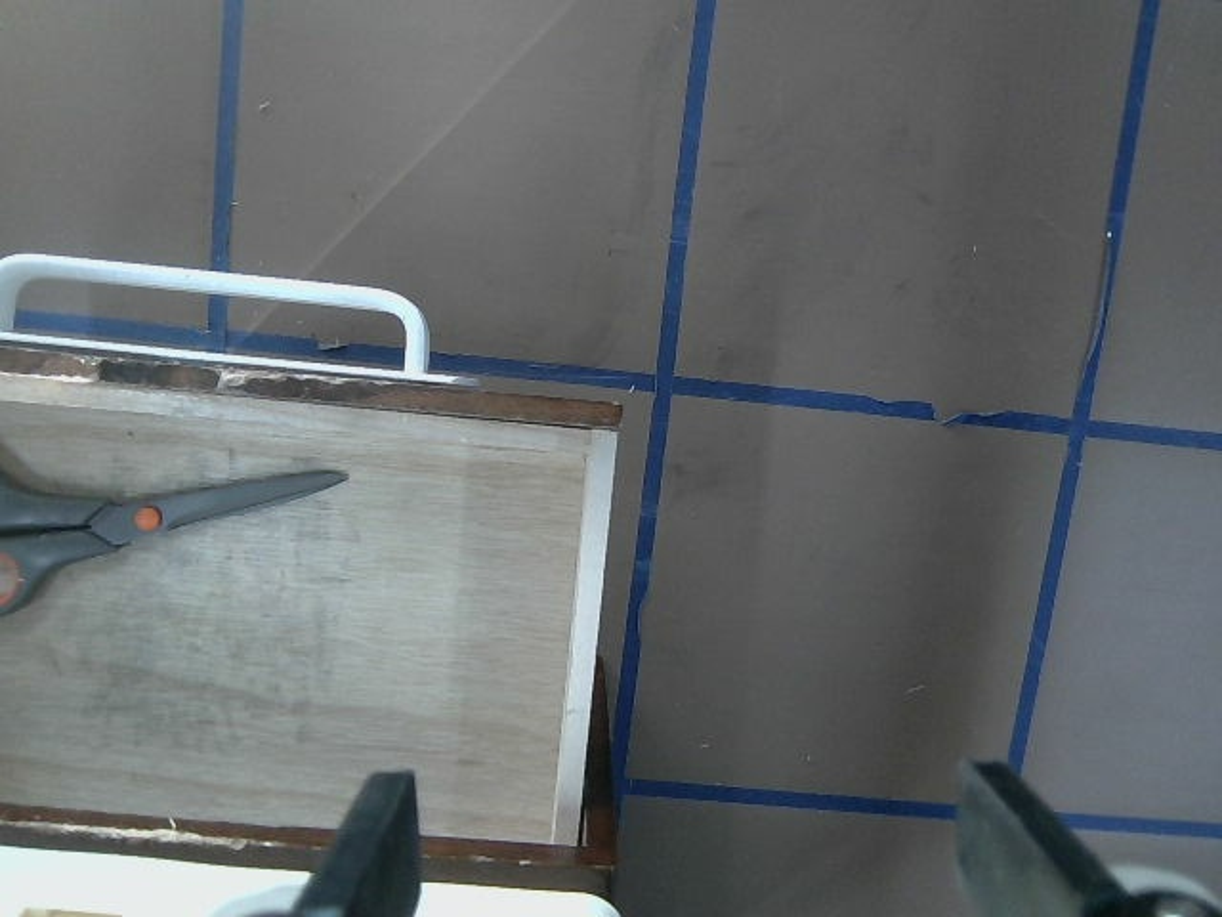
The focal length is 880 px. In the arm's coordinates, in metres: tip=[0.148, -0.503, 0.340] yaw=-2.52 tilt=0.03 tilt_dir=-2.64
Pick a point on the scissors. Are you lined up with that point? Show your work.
Scissors: at (48, 533)
Spot straight below the gripper: (622, 505)
Gap right in the picture: about -0.234 m
Gap up in the picture: about 0.015 m (as if seen from straight overhead; perspective puts the point's pixel below the landing spot)
Picture right, in the arm's axes = (cos(yaw), sin(yaw)) = (cos(-2.52), sin(-2.52)) = (-0.813, -0.582)
Picture up, in the arm's axes = (-sin(yaw), cos(yaw)) = (0.582, -0.813)
Move = gap right * picture right + gap up * picture up = -0.234 * (-0.813, -0.582) + 0.015 * (0.582, -0.813) = (0.199, 0.124) m
Target = tip + move = (0.148, -0.503) + (0.199, 0.124) = (0.347, -0.379) m
Distance to move = sqrt(0.199^2 + 0.124^2) = 0.234 m
Lined up (within 0.02 m)? 0.234 >= 0.02, so no
